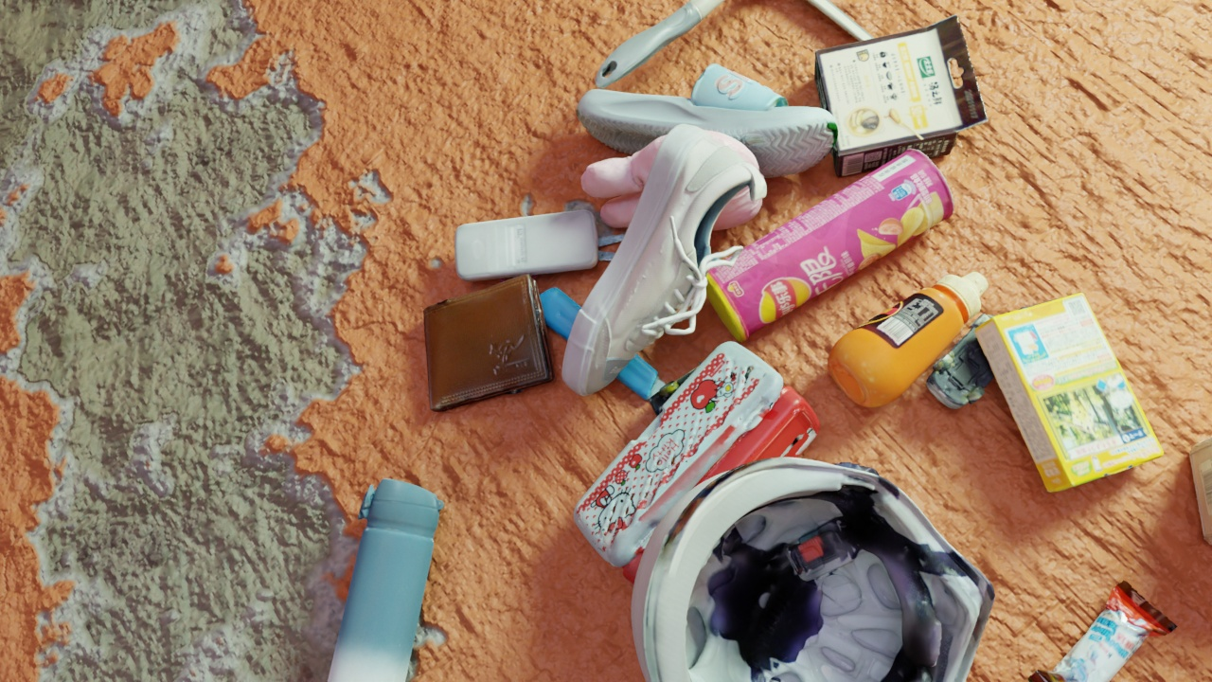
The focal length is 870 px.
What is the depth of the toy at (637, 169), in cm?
76.7
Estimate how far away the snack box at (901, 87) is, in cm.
78.2
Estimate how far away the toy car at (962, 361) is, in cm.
71.1
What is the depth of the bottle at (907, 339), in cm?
71.7
